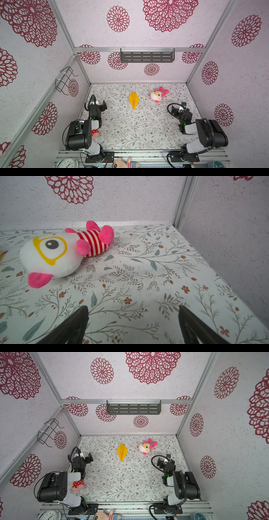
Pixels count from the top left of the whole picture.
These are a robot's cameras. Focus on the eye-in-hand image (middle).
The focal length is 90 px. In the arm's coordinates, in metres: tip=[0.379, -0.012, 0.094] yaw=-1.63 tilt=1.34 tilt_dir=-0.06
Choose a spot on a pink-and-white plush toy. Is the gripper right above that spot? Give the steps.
Pink-and-white plush toy: pixel (58, 253)
Where the gripper would land: (134, 335)
Offset right in the picture ≈ -0.146 m
Offset up in the picture ≈ 0.108 m
Picture right, in the arm's axes = (cos(yaw), sin(yaw)) = (cos(-1.63), sin(-1.63)) = (-0.059, -0.998)
Picture up, in the arm's axes = (-sin(yaw), cos(yaw)) = (0.998, -0.059)
Move = offset right · picture right + offset up · picture up = -0.146 · (-0.059, -0.998) + 0.108 · (0.998, -0.059) = (0.116, 0.139) m
Goal = tip + move = (0.379, -0.012) + (0.116, 0.139) = (0.495, 0.127) m
Length of the move = √(0.116² + 0.139²) = 0.181 m
Lined up (within 0.02 m)? 0.181 ≥ 0.02, so no
